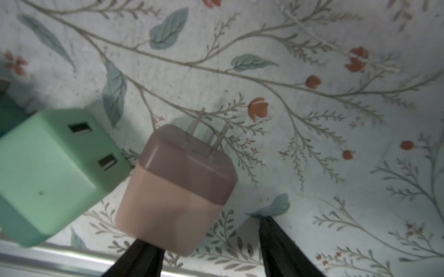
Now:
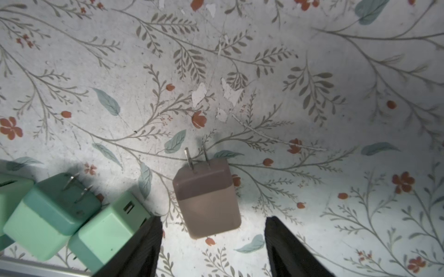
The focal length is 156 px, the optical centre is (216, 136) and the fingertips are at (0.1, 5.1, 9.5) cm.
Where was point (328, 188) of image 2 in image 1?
[389, 133]
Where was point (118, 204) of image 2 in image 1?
[59, 116]
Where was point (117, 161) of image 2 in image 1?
[66, 54]
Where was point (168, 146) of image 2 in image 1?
[157, 36]
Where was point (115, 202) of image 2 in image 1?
[51, 111]
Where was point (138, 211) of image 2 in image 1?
[100, 140]
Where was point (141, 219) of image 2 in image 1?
[103, 154]
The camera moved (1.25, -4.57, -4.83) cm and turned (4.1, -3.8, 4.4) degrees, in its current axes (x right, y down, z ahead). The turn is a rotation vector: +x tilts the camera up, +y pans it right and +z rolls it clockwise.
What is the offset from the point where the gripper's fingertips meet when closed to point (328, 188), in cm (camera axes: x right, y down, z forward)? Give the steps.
Same point in image 1: (389, 133)
Lens distortion: small
With the camera's turn undone = (389, 133) rotated by (-4.1, 3.8, -4.4) degrees = (413, 130)
Disparity in x = 413 - 328 = 85 px
Pixels from centre = 413 - 216 = 197 px
Depth = (focal length · move right - pixels from centre · move ahead) / disparity = (156 · 1.25 - 197 · (-4.83)) / 85 = (195 - (-951.51)) / 85 = 1146.51 / 85 = 13.5 cm
Right of the camera ≈ 9.7 cm
Down from the camera ≈ 4.3 cm
From the fingertips = (right, down, depth) - fingertips = (9.7, 4.3, 13.5) - (0.1, 5.1, 9.5) = (9.6, -0.8, 4.0) cm
Between the fingers? no
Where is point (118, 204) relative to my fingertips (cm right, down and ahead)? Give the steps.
Same point in image 1: (59, 116)
Lens distortion: small
With the camera's turn undone = (59, 116) rotated by (-4.1, 3.8, -4.4) degrees = (78, 139)
Disparity in y = 139 - 204 = -65 px
Pixels from centre = 139 - 136 = 3 px
Depth = (focal length · move down - pixels from centre · move ahead) / disparity = (156 · (-4.57) - 3 · (-4.83)) / (-65) = (-712.92 - (-14.49)) / (-65) = -698.43 / (-65) = 10.7 cm
Right of the camera ≈ -6.7 cm
Down from the camera ≈ 4.4 cm
From the fingertips = (right, down, depth) - fingertips = (-6.7, 4.4, 10.7) - (0.1, 5.1, 9.5) = (-6.8, -0.7, 1.2) cm
Between the fingers? no
